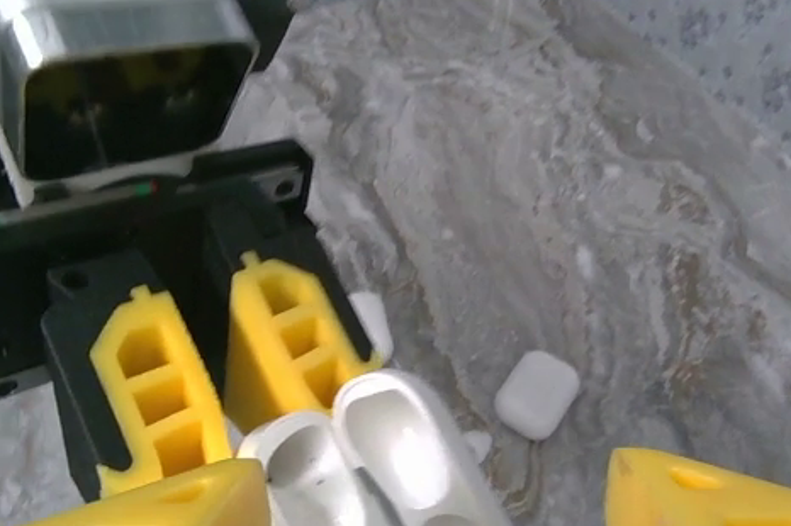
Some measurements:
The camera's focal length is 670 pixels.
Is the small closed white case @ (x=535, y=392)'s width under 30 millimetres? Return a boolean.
False
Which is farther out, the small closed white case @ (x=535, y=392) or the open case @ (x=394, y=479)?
The small closed white case
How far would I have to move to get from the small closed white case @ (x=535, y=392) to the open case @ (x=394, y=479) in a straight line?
323 millimetres
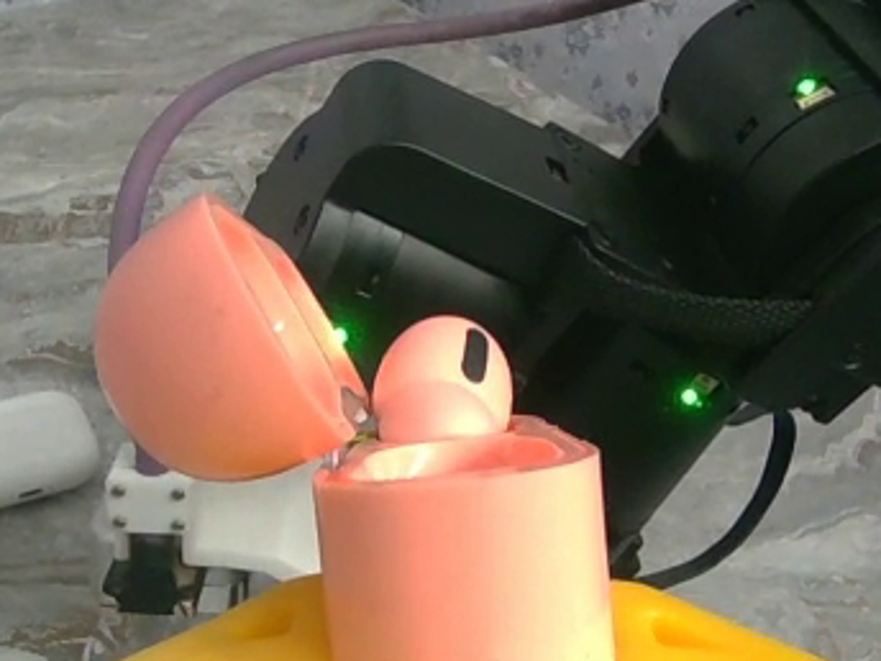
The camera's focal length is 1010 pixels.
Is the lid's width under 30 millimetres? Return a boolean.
True
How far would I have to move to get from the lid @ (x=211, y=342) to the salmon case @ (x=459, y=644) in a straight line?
25 millimetres
